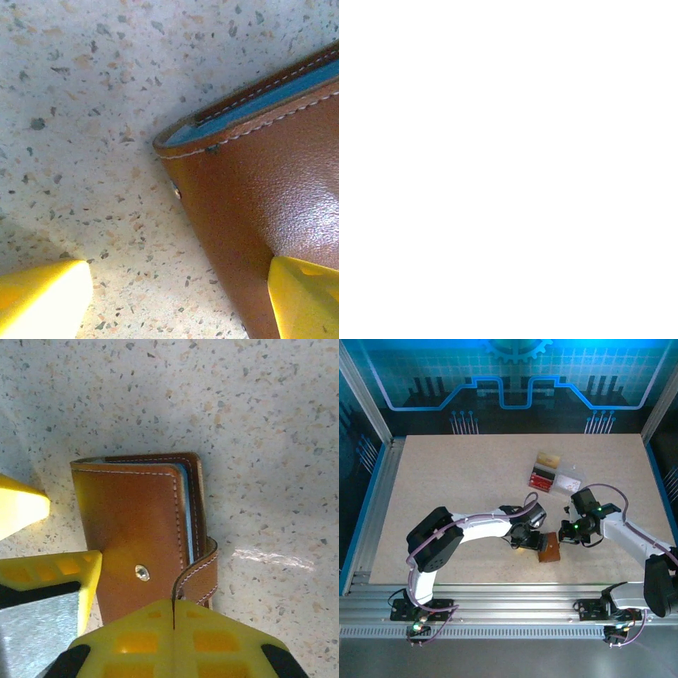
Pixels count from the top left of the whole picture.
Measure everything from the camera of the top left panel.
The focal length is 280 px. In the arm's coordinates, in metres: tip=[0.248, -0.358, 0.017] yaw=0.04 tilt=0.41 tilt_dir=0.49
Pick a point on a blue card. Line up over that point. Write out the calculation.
Blue card: at (279, 92)
Spot straight below the gripper: (168, 256)
Error right in the image ≈ 0.031 m
Error up in the image ≈ 0.057 m
Image right, in the arm's axes = (cos(yaw), sin(yaw)) = (cos(0.04), sin(0.04)) = (0.999, 0.040)
Image up, in the arm's axes = (-sin(yaw), cos(yaw)) = (-0.040, 0.999)
Move = error right × image right + error up × image up = 0.031 × (0.999, 0.040) + 0.057 × (-0.040, 0.999) = (0.029, 0.058) m
Goal = tip + move = (0.248, -0.358) + (0.029, 0.058) = (0.277, -0.300) m
Length of the move = √(0.029² + 0.058²) = 0.065 m
Lined up already (within 0.02 m)? 0.065 ≥ 0.02, so no
